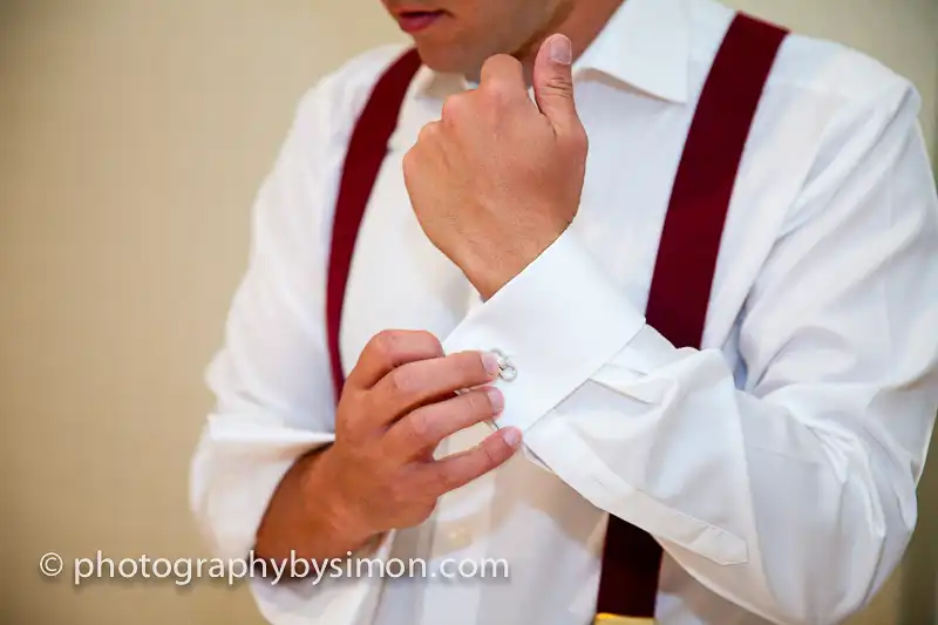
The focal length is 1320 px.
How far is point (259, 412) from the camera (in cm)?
88.5
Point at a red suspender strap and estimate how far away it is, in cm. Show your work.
Location: (673, 249)
Edges: (598, 619), (739, 14)
Span in pixels = sqrt((739 - 598)^2 + (619 - 14)^2) = 621 px
Real span: about 37.0 cm
Distance = focal length * real span / span in pixels = 1320 * 37.0 / 621 = 78.6 cm
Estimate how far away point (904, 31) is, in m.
1.06
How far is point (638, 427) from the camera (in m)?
0.67
